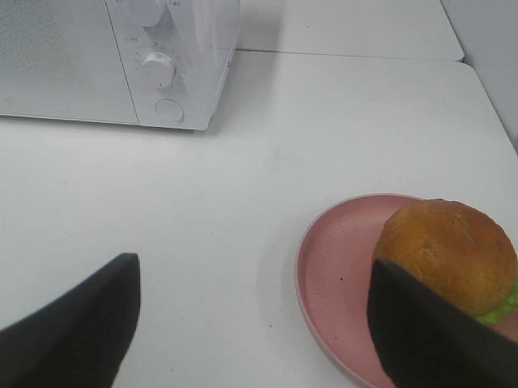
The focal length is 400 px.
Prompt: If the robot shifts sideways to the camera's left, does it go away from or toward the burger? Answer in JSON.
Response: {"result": "away from"}

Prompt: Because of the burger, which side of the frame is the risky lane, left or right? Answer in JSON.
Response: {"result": "right"}

